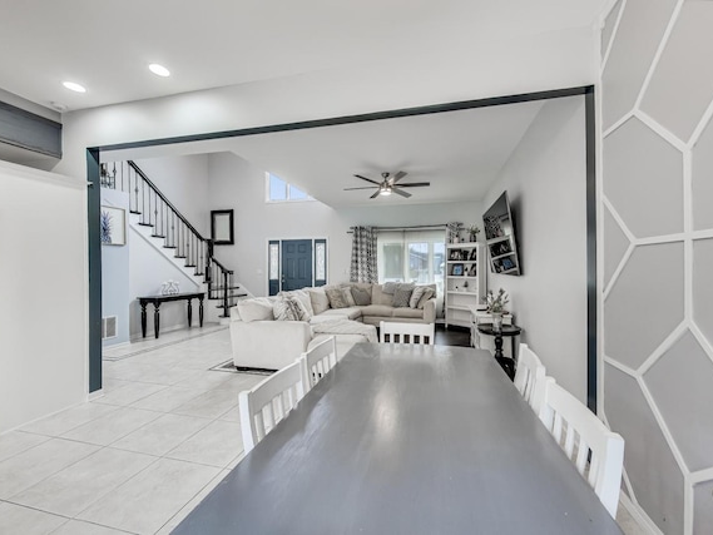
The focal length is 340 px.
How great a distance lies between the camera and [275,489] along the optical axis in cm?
80

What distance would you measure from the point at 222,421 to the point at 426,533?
2520 mm

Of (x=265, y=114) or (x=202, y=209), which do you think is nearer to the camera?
(x=265, y=114)

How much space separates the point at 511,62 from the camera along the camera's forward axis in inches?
84.5

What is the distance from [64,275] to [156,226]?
4.67 metres

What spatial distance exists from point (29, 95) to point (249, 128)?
1.97 m

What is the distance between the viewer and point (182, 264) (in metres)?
7.25

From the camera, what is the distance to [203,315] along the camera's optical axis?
24.6 ft

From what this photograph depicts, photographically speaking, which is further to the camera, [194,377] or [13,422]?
[194,377]

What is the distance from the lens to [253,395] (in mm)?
1086

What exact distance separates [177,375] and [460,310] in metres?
5.16

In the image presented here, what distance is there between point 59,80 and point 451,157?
12.8 feet

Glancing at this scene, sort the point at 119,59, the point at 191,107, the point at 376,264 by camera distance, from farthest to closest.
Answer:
1. the point at 376,264
2. the point at 191,107
3. the point at 119,59

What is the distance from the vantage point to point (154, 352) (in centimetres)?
503

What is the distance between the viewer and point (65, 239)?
3099 millimetres

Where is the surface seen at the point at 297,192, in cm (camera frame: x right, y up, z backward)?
(-151, 195, -897)

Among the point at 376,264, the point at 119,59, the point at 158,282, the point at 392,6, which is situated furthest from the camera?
the point at 376,264

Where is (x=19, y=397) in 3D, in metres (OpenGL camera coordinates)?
(-2.58, -1.00, -2.74)

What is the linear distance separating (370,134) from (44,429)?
3.80 m

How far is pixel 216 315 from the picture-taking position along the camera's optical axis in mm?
7718

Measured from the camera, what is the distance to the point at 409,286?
6806 millimetres

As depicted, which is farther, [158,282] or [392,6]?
[158,282]

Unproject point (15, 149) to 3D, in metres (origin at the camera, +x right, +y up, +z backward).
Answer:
(-3.02, 1.05, -3.17)
